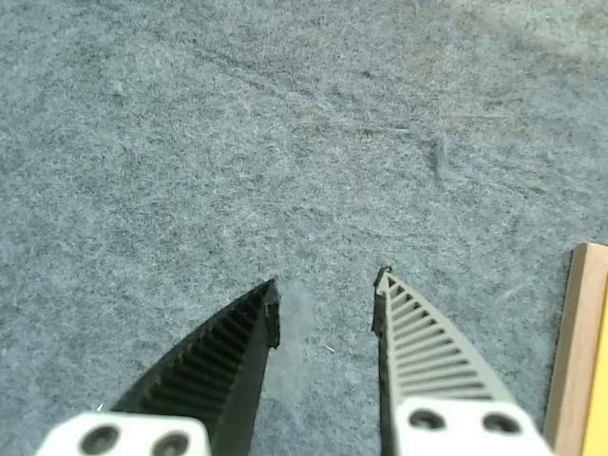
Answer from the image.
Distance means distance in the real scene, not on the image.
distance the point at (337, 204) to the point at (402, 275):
1.5 inches
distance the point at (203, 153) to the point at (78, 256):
2.6 inches
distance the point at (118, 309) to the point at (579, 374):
7.0 inches
